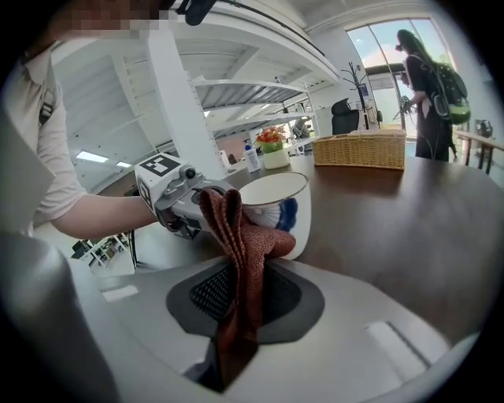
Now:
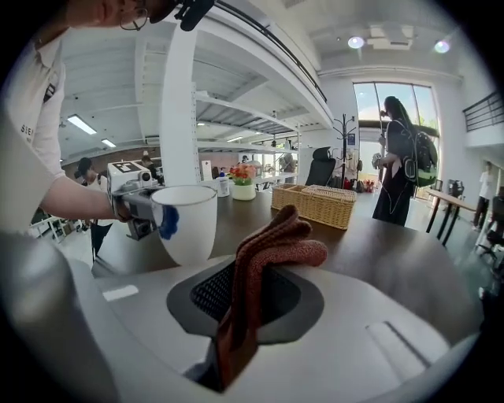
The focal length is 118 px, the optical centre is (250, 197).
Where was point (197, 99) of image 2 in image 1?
[195, 85]
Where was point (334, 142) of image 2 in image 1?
[349, 94]
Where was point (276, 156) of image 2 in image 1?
[291, 123]
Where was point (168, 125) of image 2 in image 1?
[175, 118]
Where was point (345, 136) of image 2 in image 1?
[358, 85]
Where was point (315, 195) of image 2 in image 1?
[365, 136]
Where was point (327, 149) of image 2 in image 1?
[346, 101]
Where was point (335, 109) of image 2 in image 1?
[336, 62]
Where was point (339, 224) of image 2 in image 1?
[396, 164]
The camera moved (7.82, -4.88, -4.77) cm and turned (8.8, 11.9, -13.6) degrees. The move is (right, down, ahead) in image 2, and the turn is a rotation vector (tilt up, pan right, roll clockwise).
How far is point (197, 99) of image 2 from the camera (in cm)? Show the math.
Match in image 1: (195, 85)
Lens distortion: too large to triangulate
Estimated depth ≈ 82.3 cm
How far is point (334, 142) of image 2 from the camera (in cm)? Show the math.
Match in image 1: (349, 94)
Lens distortion: too large to triangulate
Estimated depth ≈ 419.5 cm
